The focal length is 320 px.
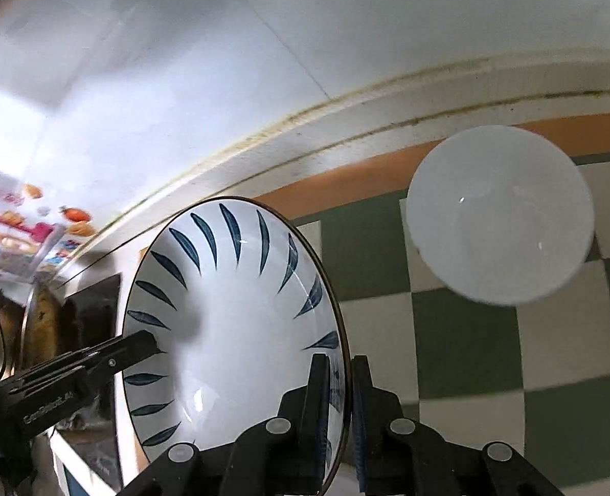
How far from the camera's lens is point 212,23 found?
181 millimetres

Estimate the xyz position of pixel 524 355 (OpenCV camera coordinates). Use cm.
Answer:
(14.5, 6.9, 16.5)

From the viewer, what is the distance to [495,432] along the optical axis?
0.157m

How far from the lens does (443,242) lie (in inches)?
7.22

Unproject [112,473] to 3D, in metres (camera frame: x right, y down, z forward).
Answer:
(-0.366, 0.384, 0.382)

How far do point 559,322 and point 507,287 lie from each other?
0.196 ft

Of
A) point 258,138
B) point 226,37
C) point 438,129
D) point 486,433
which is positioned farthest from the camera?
point 258,138

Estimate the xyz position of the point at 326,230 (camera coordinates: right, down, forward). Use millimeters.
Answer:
(19, -16, 282)

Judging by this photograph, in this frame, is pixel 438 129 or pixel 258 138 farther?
pixel 258 138

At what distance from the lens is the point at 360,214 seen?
10.56 inches

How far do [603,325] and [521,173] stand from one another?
121 millimetres

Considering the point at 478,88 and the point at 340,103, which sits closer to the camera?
the point at 478,88

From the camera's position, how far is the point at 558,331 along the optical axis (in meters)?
0.156

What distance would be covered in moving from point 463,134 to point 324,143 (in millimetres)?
151

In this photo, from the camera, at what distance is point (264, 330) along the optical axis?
0.151 meters

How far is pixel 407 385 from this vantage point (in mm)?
203

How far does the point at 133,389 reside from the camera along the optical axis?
0.178 meters

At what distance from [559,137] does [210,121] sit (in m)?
0.315

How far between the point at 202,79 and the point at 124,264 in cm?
39.2

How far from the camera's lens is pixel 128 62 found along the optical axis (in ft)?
0.659

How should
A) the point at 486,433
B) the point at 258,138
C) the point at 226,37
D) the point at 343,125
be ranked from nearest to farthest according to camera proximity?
the point at 486,433
the point at 226,37
the point at 343,125
the point at 258,138

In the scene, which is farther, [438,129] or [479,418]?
[438,129]

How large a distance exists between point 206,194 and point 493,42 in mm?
354
